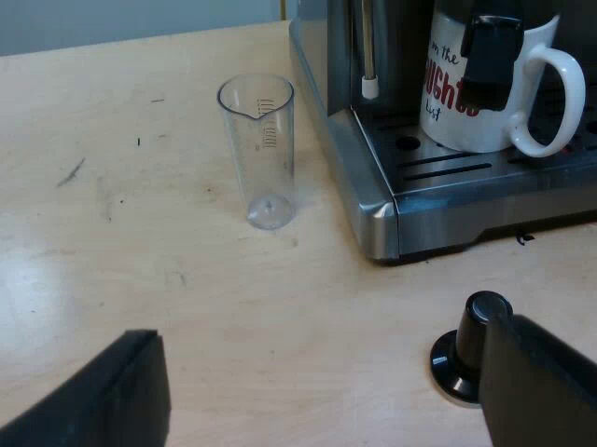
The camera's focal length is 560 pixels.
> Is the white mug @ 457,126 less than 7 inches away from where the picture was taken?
no
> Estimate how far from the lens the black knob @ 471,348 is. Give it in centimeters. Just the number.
32.0
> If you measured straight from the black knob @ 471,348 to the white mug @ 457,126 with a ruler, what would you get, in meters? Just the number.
0.168
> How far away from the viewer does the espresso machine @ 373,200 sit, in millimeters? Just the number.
393
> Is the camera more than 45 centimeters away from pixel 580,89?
no
